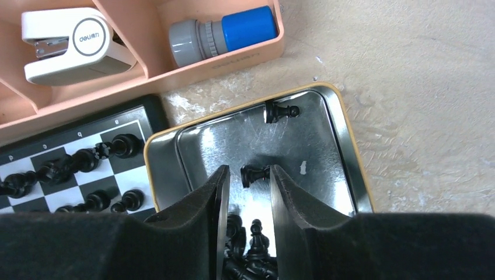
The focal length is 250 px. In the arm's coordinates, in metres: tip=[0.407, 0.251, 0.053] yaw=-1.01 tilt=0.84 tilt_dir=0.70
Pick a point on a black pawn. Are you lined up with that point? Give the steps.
Black pawn: pixel (133, 198)
Spot straight below the gripper: (257, 161)
Error right in the picture ≈ -0.086 m
Error up in the picture ≈ -0.025 m
Picture right, in the arm's axes = (cos(yaw), sin(yaw)) = (cos(-1.01), sin(-1.01)) = (0.532, -0.847)
Picture up, in the arm's axes = (-sin(yaw), cos(yaw)) = (0.847, 0.532)
Move = error right × picture right + error up × picture up = -0.086 × (0.532, -0.847) + (-0.025) × (0.847, 0.532) = (-0.067, 0.060) m
Target = tip + move = (0.407, 0.251) + (-0.067, 0.060) = (0.340, 0.311) m
Distance to move = √((-0.067)² + 0.060²) = 0.090 m
Lined up (within 0.02 m)? 0.090 ≥ 0.02, so no
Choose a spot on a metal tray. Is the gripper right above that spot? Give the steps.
Metal tray: pixel (304, 143)
Spot straight below the gripper: (257, 161)
Error right in the picture ≈ 0.034 m
Error up in the picture ≈ 0.014 m
Picture right, in the arm's axes = (cos(yaw), sin(yaw)) = (cos(-1.01), sin(-1.01)) = (0.532, -0.847)
Picture up, in the arm's axes = (-sin(yaw), cos(yaw)) = (0.847, 0.532)
Move = error right × picture right + error up × picture up = 0.034 × (0.532, -0.847) + 0.014 × (0.847, 0.532) = (0.030, -0.021) m
Target = tip + move = (0.407, 0.251) + (0.030, -0.021) = (0.437, 0.230) m
Distance to move = √(0.030² + (-0.021)²) = 0.037 m
Lined up (within 0.02 m)? 0.037 ≥ 0.02, so no
